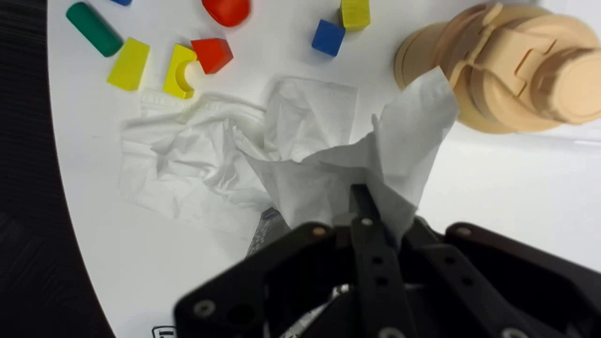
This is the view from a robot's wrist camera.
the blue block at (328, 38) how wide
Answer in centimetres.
3.0 centimetres
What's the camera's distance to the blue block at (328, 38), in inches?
14.9 inches from the camera.
